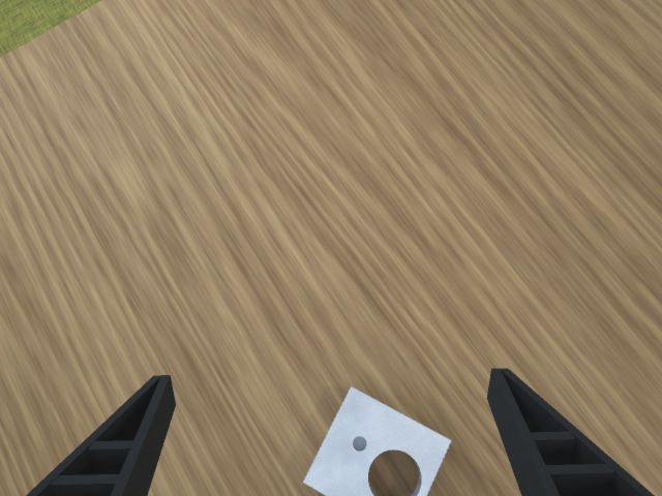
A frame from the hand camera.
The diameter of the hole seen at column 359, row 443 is 9mm.
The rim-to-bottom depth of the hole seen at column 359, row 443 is 9mm.
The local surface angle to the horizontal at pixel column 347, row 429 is 0°.
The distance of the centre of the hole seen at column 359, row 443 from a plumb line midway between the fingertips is 25mm.
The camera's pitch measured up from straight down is 17°.
